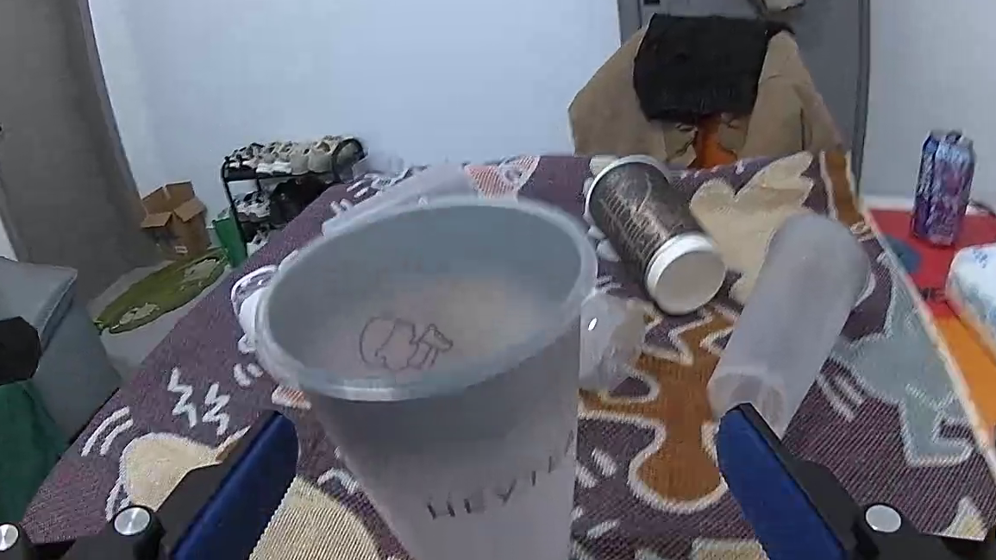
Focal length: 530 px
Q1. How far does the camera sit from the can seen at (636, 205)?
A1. 16.9 in

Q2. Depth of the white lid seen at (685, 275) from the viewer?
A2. 15.1 in

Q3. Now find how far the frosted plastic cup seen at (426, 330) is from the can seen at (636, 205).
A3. 12.1 in

